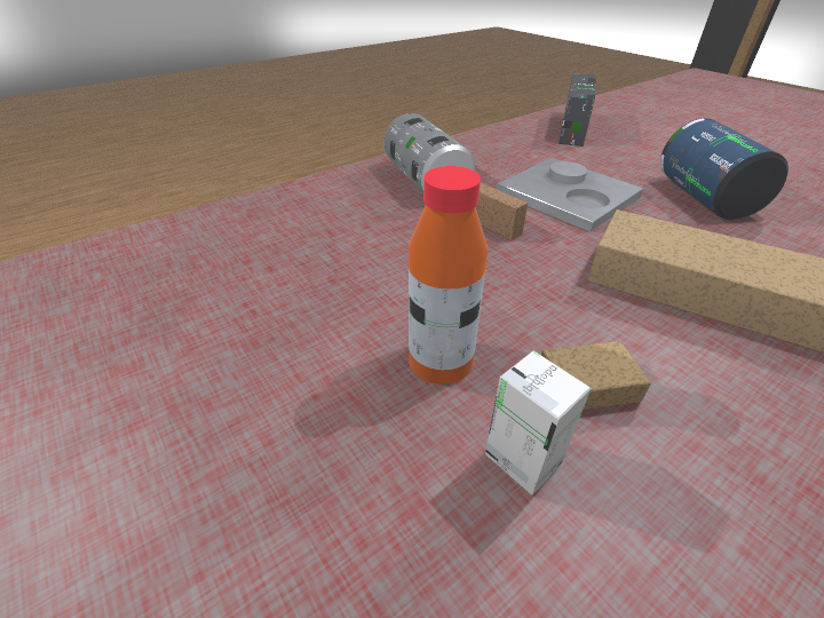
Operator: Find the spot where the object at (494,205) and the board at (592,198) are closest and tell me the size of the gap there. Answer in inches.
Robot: 2.1 inches
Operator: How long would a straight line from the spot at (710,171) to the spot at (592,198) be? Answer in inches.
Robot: 4.5 inches
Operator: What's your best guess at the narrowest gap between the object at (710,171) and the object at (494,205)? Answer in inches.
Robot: 7.8 inches
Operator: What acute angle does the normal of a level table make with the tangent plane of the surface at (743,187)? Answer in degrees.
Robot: 0°
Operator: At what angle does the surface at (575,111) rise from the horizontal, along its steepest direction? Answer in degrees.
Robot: 90°
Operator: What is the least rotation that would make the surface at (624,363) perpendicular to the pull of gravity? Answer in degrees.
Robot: 0°
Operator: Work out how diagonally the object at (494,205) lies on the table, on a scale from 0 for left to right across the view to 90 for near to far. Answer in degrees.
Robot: 48°
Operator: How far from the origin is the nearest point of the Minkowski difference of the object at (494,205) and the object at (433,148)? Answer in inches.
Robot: 1.0 inches
